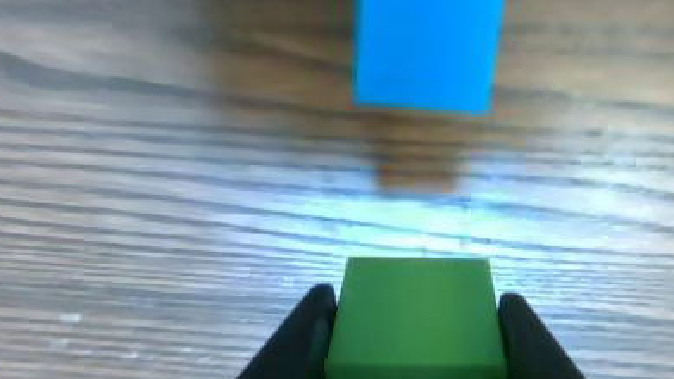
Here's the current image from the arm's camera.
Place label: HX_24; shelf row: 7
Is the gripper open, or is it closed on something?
The gripper is closed on a block held between its two dark fingers.

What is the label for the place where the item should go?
The item should go to the place labelled HX_24.

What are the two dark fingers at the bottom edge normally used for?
Gripping and holding objects

From the camera, how far is the green cube at pixel (x=416, y=362)?
That's 8.1 cm.

Depth reading at the spot at pixel (x=93, y=131)?
It's 14.9 cm away.

Is the blue cube at pixel (x=428, y=30) farther from the camera than the spot at pixel (x=538, y=186), or is it the other way around?
The spot at pixel (x=538, y=186), I'd say.

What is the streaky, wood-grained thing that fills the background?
A wooden surface, like a tabletop

